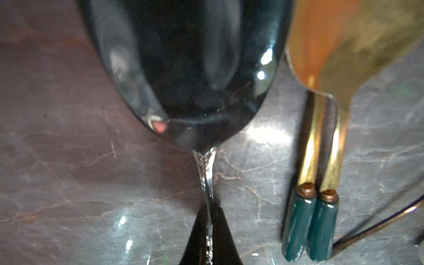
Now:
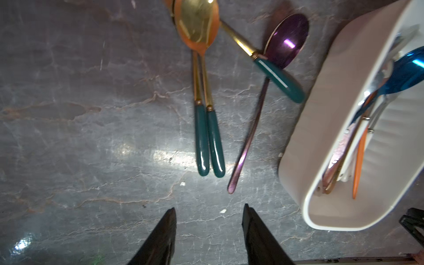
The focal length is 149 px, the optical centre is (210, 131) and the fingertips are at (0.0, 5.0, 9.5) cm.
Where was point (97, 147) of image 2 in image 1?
[140, 235]
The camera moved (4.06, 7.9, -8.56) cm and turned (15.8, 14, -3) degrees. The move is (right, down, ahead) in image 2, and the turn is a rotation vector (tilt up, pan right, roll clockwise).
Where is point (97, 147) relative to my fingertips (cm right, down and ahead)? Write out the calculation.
Match in image 1: (140, 235)
Lens distortion: small
Without the rotation = (140, 235) rotated by (-15.8, -14, 3) degrees = (42, 342)
Disparity in y = 342 - 147 = 195 px
Pixels from centre = 342 - 131 = 211 px
Depth = (focal length · move down - pixels from centre · move ahead) / disparity = (149 · 7.9 - 211 · (-8.56)) / 195 = (1177.1 - (-1806.16)) / 195 = 2983.26 / 195 = 15.3 cm
Right of the camera ≈ -11.7 cm
Down from the camera ≈ 1.5 cm
From the fingertips = (right, down, depth) - fingertips = (-11.7, 1.5, 15.3) - (0.0, 5.0, 9.5) = (-11.7, -3.5, 5.8) cm
Between the fingers? no
